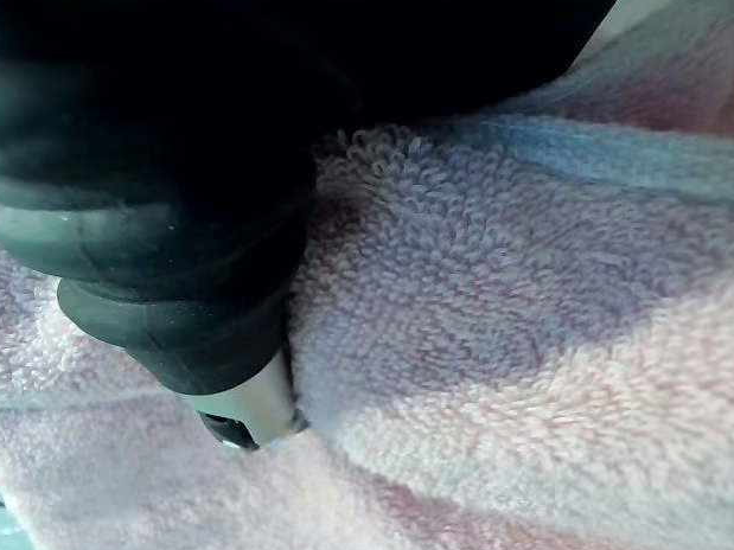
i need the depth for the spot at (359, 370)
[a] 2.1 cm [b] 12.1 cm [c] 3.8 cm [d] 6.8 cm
d
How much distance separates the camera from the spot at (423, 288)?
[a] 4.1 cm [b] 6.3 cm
b
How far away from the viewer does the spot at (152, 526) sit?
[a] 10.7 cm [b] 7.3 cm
a
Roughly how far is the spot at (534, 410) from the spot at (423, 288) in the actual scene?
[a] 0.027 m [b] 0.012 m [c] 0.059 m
a
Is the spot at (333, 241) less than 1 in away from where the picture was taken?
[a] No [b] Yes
a
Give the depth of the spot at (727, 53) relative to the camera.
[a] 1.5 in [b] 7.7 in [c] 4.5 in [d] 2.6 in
d
